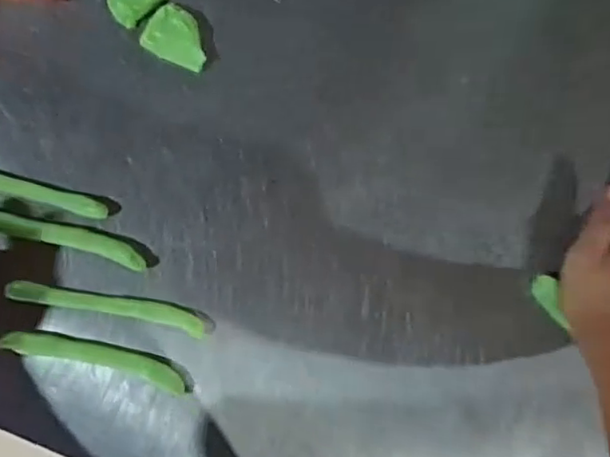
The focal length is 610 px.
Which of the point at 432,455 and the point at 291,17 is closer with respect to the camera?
the point at 291,17

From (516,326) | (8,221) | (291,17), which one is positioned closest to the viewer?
(8,221)

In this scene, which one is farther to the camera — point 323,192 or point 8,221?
point 323,192

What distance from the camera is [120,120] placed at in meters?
0.472

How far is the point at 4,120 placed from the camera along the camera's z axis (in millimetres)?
447

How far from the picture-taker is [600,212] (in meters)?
0.540

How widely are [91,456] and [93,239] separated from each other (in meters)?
0.177

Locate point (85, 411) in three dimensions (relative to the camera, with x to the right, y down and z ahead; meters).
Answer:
(-0.179, 0.148, 0.481)

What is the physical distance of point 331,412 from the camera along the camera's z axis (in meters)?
0.530

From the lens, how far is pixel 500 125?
0.543m

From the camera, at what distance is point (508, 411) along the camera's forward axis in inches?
21.89

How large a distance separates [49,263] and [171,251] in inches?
3.87

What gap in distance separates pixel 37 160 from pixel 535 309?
0.422 metres

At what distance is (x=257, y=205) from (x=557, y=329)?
0.261 meters

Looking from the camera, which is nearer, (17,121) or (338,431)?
(17,121)

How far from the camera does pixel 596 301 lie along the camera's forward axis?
1.766 ft

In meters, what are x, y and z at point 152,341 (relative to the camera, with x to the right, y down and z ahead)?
(-0.124, 0.091, 0.484)

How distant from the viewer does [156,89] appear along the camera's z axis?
47.7cm

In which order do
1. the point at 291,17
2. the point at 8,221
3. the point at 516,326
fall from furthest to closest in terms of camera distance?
the point at 516,326, the point at 291,17, the point at 8,221

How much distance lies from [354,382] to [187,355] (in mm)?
141

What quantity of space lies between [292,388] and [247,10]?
0.314 meters

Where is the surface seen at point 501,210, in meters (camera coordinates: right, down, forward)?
(0.156, -0.017, 0.543)

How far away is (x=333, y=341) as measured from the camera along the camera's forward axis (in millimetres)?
526
